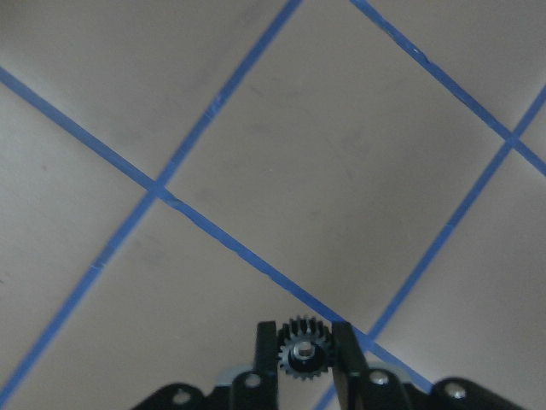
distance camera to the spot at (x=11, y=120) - 32.1 cm
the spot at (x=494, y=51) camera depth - 36.6 cm
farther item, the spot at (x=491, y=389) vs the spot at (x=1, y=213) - The spot at (x=491, y=389)
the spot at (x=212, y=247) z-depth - 34.9 cm
